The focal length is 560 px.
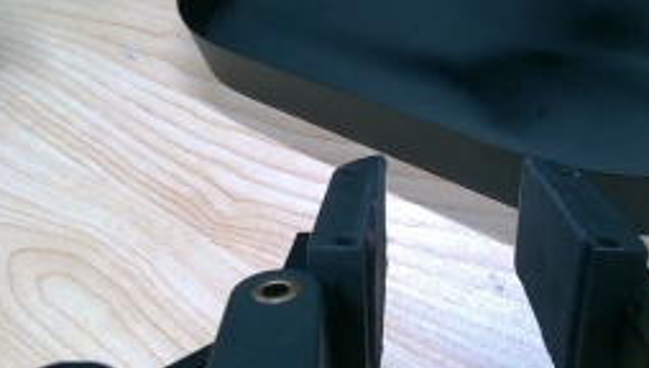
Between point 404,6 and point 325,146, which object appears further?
point 404,6

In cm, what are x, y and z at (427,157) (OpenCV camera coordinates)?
(3.7, -1.0, 19.4)

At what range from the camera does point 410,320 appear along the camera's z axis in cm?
16.8

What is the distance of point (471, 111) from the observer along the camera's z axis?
0.704ft

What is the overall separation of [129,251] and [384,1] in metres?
0.168

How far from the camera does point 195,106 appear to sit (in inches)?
10.55

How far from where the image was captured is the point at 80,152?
26.9 cm

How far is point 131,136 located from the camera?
0.266 meters

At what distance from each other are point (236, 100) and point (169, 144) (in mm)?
35

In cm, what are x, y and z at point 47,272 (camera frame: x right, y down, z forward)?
(-10.2, 3.3, 22.5)

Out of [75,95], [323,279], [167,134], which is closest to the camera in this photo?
[323,279]

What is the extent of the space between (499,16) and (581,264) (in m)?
0.201

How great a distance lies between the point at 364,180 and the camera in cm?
9.7

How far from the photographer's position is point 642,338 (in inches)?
2.68

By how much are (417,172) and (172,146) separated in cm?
11.2

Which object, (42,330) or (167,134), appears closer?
(42,330)

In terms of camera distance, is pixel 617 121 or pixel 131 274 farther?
pixel 131 274

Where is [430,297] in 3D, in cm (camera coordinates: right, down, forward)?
(3.4, 3.6, 17.1)

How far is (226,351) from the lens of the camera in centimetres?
6.3

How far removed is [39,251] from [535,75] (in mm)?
208

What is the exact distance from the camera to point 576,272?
74mm

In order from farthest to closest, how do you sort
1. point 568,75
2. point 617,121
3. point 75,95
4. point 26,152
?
point 75,95
point 26,152
point 568,75
point 617,121
